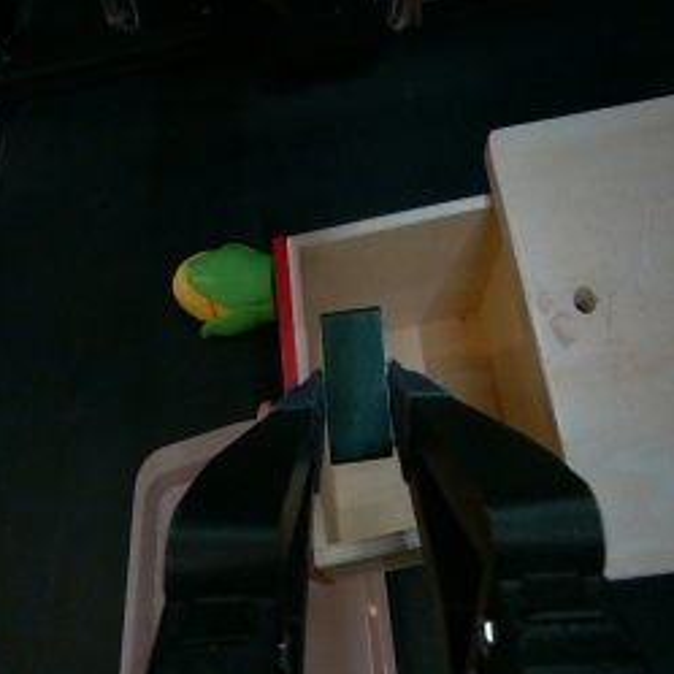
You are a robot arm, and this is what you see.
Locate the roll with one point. not visible
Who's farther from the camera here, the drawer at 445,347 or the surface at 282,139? the surface at 282,139
